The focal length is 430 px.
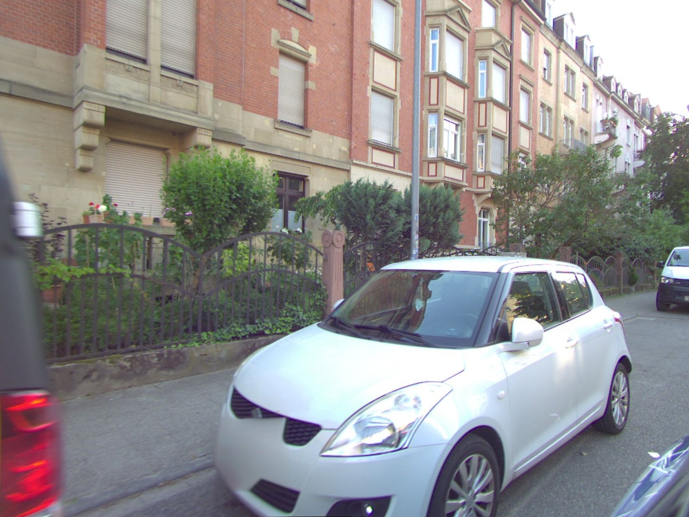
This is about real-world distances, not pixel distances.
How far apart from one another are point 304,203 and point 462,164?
10.0 metres

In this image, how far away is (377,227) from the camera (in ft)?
24.5

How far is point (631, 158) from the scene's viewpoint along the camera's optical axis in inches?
1658

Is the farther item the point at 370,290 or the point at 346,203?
the point at 346,203

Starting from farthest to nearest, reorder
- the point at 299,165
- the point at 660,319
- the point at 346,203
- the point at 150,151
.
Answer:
the point at 299,165, the point at 660,319, the point at 150,151, the point at 346,203

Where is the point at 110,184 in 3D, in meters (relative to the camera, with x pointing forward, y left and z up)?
(9.55, 5.40, 1.65)

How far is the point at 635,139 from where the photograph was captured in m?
43.0

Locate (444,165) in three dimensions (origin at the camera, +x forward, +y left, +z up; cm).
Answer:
(1845, -423, 383)

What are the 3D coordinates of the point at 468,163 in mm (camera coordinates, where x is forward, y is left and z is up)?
(19646, -5574, 4151)

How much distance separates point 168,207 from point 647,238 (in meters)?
23.8

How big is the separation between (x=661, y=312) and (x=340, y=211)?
1034 centimetres

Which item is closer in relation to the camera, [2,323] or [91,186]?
[2,323]

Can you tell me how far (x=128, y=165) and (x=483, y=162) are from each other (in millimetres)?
17256

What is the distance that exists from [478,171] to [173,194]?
1885cm

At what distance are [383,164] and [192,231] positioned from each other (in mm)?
11914

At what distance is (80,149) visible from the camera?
28.3ft

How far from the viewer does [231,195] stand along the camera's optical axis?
508 cm

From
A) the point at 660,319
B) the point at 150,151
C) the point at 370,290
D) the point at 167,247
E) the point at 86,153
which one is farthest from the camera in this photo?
the point at 660,319

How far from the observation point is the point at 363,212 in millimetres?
7412

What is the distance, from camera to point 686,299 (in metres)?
12.7

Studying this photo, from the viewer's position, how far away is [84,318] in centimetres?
426

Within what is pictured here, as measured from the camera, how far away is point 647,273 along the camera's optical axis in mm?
21447

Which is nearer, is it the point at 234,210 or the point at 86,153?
the point at 234,210
